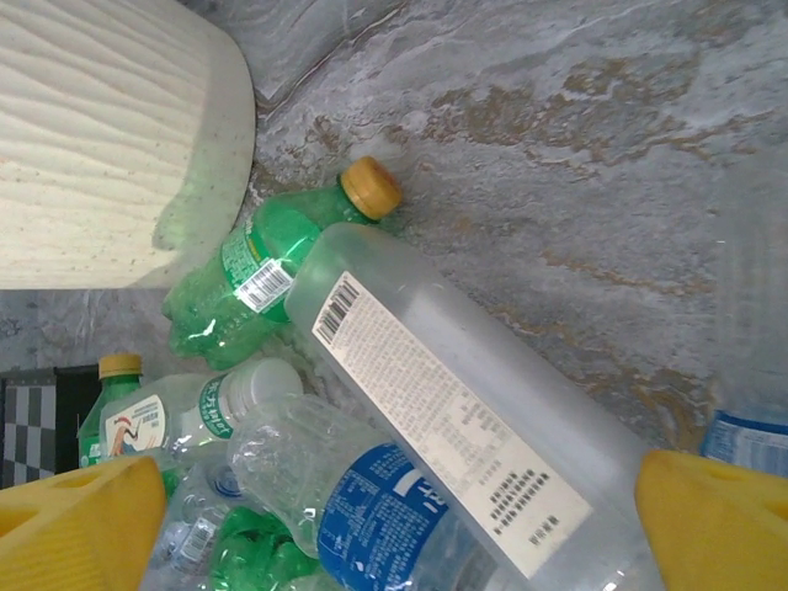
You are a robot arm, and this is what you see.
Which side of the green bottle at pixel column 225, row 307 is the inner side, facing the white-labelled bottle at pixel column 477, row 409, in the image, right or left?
right
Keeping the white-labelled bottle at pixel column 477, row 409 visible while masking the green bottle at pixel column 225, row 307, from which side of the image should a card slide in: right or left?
left
